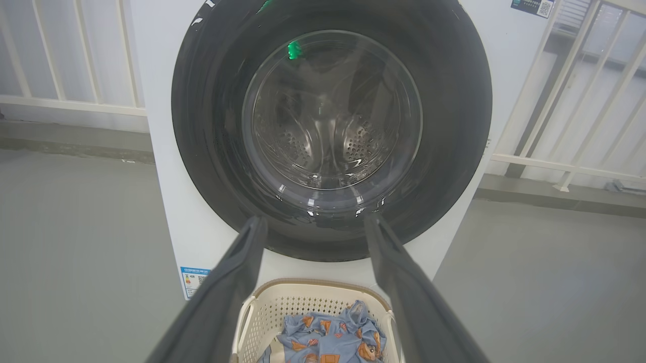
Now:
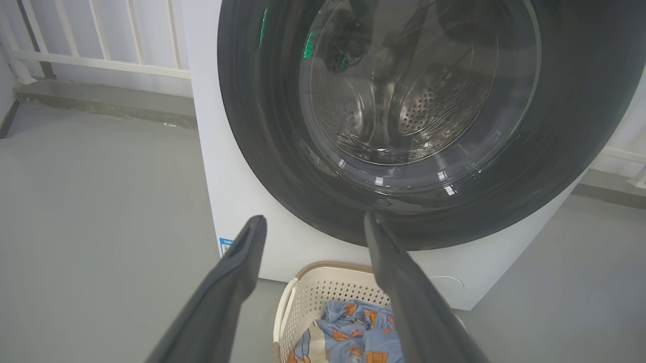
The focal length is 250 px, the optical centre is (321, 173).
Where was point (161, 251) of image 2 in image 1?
[121, 287]
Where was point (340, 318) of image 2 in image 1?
[298, 330]
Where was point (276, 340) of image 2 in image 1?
[235, 351]
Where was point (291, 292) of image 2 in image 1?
[249, 308]
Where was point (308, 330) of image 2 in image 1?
[269, 346]
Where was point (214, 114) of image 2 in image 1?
[171, 154]
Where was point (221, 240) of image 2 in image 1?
[182, 269]
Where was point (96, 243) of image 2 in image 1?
[52, 285]
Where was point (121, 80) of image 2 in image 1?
[77, 118]
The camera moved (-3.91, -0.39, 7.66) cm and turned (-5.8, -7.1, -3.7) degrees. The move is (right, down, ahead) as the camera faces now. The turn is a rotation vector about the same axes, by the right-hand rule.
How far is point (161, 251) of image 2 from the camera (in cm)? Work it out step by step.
Same point in image 1: (121, 287)
Lens distortion: too large to triangulate
Depth by eye ≈ 61.5 cm
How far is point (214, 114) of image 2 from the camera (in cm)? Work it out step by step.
Same point in image 1: (171, 154)
Lens distortion: small
With the camera's turn undone = (171, 154) rotated by (5.8, 7.1, 3.7) degrees = (211, 122)
Shift in y = 122 - 114 = 8 px, too small to triangulate
Depth by eye ≈ 36.0 cm
